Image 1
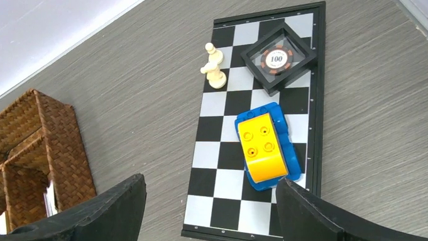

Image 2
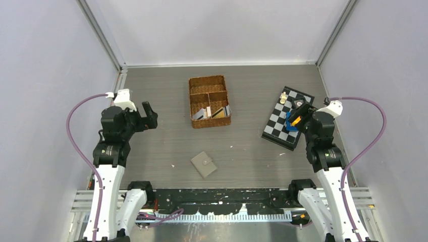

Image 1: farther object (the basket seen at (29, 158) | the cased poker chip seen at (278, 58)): basket
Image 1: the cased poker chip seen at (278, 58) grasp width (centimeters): 4
